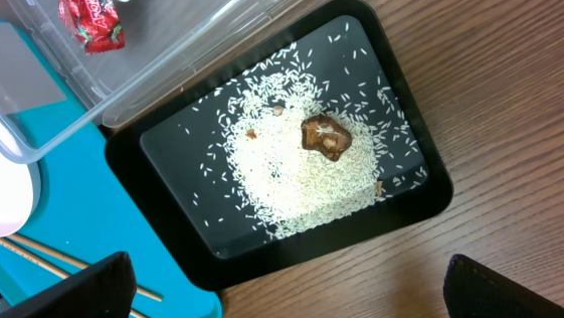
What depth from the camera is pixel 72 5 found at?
0.245m

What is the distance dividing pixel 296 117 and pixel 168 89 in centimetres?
12.7

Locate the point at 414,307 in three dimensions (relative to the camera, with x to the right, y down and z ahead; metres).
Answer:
(0.142, 0.159, 0.349)

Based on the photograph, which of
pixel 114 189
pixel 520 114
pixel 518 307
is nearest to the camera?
pixel 518 307

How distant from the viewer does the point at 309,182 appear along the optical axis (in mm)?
317

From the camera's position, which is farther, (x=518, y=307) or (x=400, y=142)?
(x=400, y=142)

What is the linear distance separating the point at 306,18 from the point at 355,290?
0.920 ft

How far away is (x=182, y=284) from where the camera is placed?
401 mm

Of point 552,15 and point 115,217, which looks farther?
point 115,217

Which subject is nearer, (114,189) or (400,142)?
(400,142)

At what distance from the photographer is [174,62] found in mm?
305

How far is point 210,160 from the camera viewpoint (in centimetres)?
33.1

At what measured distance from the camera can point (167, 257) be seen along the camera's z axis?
39.0cm

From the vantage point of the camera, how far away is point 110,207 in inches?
14.99

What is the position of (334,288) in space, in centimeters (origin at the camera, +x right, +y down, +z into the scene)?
(5.8, 14.2, 36.1)

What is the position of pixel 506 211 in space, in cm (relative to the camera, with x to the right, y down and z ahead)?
(20.4, 4.8, 29.2)

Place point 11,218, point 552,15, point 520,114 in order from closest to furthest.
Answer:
point 552,15
point 520,114
point 11,218

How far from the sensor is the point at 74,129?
22.9 centimetres

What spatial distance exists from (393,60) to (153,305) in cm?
40.6

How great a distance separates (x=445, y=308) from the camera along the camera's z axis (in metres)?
0.342

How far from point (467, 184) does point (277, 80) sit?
19.5 centimetres

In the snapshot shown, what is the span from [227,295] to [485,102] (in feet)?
1.120

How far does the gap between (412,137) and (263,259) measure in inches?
7.59
